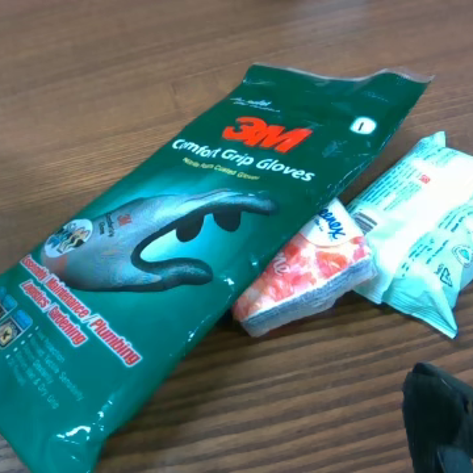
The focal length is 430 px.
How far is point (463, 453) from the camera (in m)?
0.072
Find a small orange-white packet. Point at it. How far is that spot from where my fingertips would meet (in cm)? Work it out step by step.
Where the fingertips would meet: at (185, 388), depth ≈ 9.5 cm
Small orange-white packet: at (310, 268), depth ≈ 20.2 cm
Ahead = object depth - fingertip depth = 20.2 - 9.5 = 10.7 cm
Right of the fingertips ≈ 5.8 cm
Down from the fingertips ≈ -1.9 cm
Straight-line distance = √(ahead² + right² + down²) = √(10.7² + 5.8² + (-1.9)²) = 12.3 cm
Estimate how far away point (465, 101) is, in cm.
31.1
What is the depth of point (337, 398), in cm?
20.0
